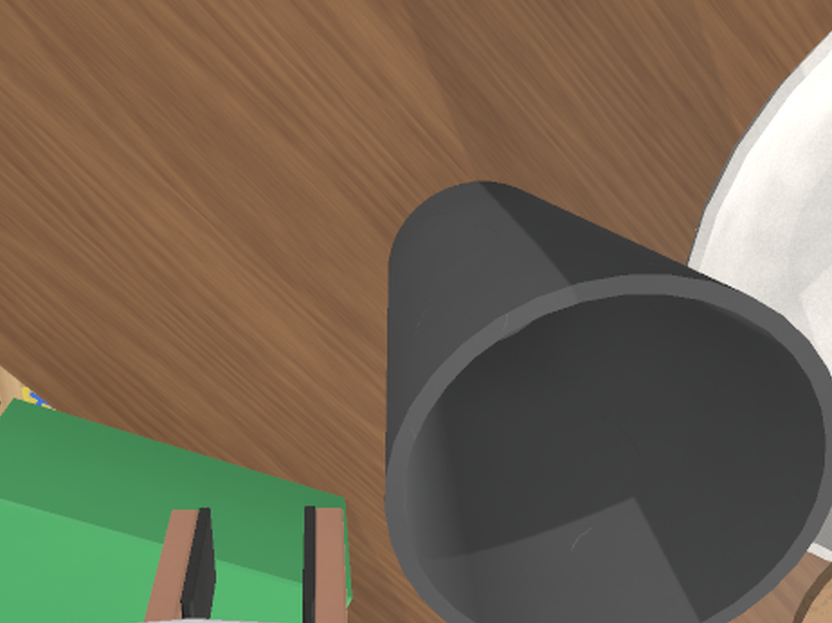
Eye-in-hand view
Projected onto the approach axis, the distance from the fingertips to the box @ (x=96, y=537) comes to 6 cm.
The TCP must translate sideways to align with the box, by 5 cm to the left.
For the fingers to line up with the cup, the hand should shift 7 cm to the right.
